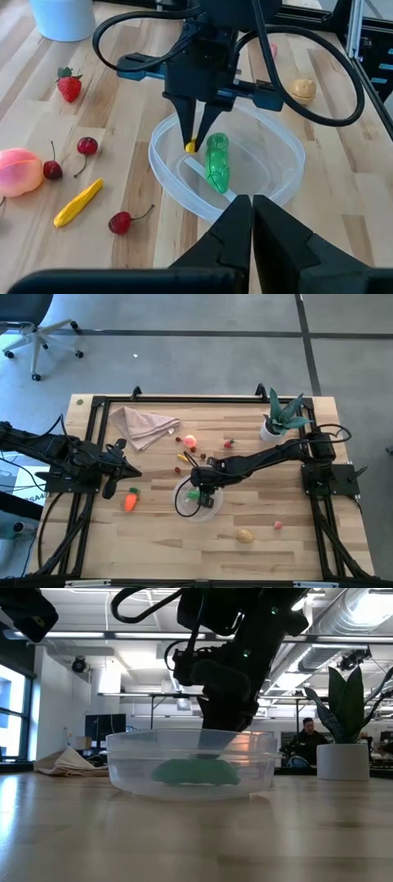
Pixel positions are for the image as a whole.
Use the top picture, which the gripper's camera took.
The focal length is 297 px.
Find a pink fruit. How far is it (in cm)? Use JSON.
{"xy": [12, 168], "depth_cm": 30.6}
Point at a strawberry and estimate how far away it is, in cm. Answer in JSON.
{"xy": [68, 86], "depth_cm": 42.2}
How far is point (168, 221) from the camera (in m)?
0.340
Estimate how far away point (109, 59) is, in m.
0.513
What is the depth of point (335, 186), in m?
0.409
